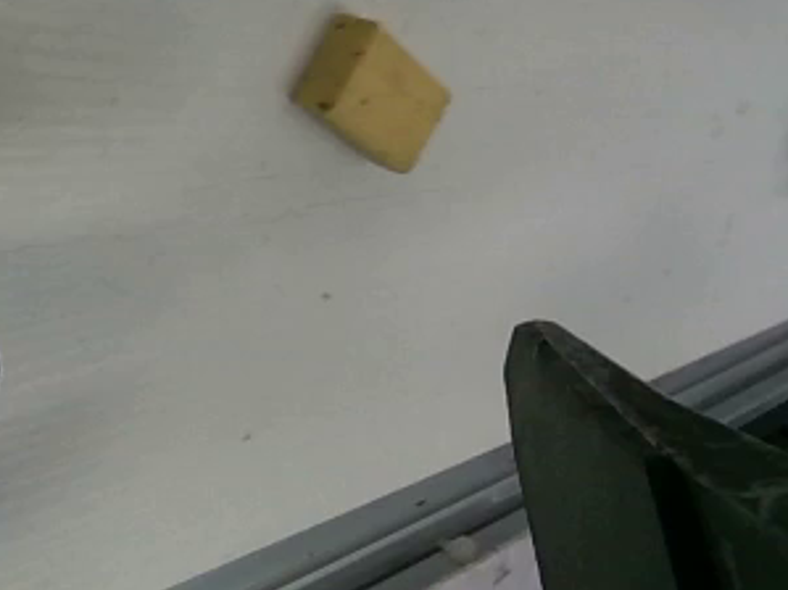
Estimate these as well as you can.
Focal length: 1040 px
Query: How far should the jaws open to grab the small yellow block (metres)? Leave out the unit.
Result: 0.022
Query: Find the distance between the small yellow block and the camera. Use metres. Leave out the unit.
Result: 0.213
